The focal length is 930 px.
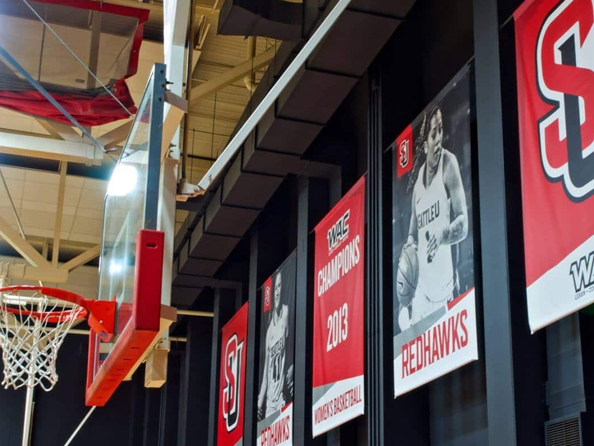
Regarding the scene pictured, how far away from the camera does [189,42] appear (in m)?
8.27

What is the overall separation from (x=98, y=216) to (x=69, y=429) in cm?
597

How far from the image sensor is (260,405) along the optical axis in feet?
45.3

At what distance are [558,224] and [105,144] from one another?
6772 mm

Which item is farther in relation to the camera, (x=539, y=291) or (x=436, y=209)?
(x=436, y=209)

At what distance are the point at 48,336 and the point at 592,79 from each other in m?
6.68

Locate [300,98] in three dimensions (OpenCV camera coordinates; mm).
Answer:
(46, -1465, 11038)

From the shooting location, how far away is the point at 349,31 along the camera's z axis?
974cm

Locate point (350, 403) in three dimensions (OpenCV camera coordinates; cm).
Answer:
(60, 199, 1022)

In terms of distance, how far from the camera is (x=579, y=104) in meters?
6.69

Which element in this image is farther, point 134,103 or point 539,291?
point 134,103

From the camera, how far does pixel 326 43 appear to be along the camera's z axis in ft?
32.7

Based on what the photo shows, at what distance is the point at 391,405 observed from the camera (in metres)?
9.41

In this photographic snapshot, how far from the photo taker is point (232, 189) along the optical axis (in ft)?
44.6

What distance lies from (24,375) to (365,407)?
1392cm

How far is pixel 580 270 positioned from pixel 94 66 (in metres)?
6.83

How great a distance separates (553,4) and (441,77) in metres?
3.05

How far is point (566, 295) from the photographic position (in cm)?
652

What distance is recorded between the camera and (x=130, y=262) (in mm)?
7136

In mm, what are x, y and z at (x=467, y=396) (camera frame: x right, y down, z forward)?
(1640, 1669, 8886)

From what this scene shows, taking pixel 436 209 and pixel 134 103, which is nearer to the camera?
pixel 436 209

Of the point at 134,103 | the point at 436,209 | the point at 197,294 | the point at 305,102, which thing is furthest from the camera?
the point at 197,294

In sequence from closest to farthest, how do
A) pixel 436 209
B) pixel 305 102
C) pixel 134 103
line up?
pixel 436 209 → pixel 305 102 → pixel 134 103
